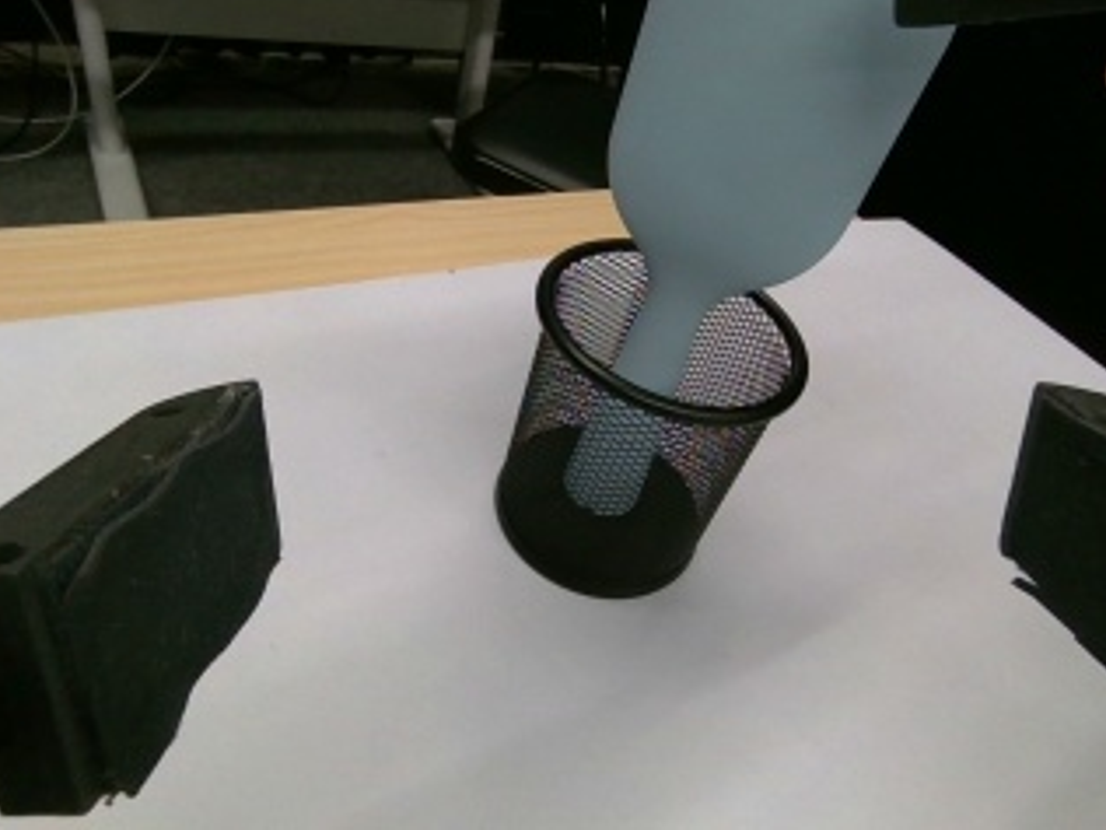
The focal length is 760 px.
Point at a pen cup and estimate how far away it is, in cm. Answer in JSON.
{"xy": [603, 555], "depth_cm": 26.5}
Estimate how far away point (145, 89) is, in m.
1.68
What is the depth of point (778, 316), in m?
0.26
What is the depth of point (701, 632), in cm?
27.9
